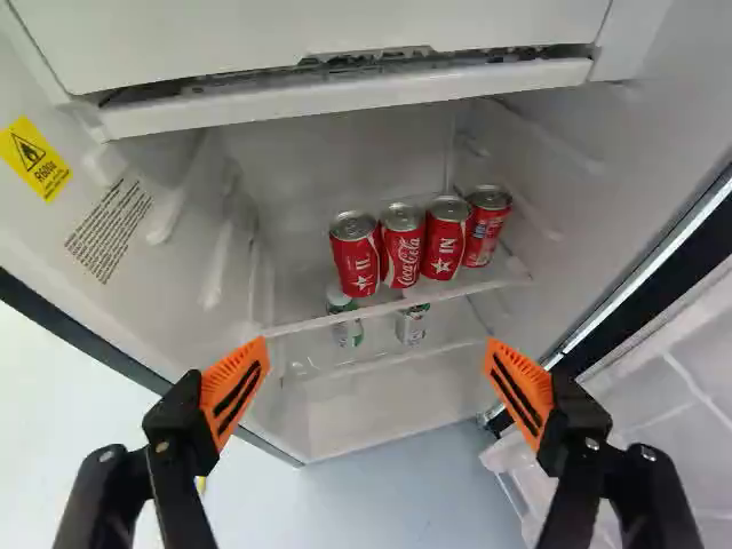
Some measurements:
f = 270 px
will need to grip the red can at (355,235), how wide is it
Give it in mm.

51 mm

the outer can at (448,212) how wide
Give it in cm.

4.6 cm

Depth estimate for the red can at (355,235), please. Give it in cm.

29.9 cm

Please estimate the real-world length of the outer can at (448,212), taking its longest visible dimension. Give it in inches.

4.2 in

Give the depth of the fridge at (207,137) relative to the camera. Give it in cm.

33.7 cm

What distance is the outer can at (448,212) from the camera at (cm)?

31.8 cm

